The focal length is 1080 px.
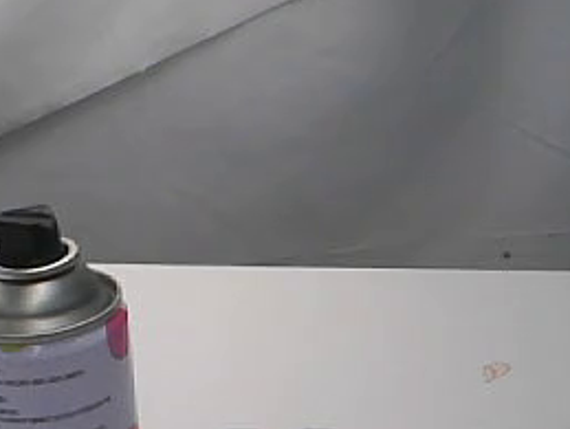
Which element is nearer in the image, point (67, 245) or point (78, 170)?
point (67, 245)

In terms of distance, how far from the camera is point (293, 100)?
0.975 meters

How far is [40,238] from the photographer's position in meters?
0.358

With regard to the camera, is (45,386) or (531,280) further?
(531,280)

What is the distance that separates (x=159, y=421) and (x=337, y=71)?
497 mm

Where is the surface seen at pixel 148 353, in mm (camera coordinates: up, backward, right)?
(-78, -607, -77)

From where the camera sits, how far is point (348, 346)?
0.605 meters

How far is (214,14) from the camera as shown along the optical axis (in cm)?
94.8

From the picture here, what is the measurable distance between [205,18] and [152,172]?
153 millimetres

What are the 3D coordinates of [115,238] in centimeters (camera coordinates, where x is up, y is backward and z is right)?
(-2.3, -103.4, -16.2)

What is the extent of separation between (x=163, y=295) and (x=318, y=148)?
0.348m

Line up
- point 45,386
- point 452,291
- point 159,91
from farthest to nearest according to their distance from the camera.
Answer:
point 159,91
point 452,291
point 45,386

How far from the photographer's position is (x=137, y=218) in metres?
1.025

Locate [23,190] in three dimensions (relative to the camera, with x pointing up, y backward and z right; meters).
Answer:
(0.023, -1.019, -0.247)

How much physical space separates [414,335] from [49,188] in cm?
50.6

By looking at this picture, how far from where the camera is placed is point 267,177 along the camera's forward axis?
100.5cm

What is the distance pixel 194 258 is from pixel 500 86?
0.325m

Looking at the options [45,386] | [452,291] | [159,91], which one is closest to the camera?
[45,386]

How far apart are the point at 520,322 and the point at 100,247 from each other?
0.518 meters

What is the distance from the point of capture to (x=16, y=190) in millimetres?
1020

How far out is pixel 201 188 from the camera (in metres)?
1.011

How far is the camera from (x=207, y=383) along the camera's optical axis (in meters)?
0.570

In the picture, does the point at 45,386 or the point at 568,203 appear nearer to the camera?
the point at 45,386
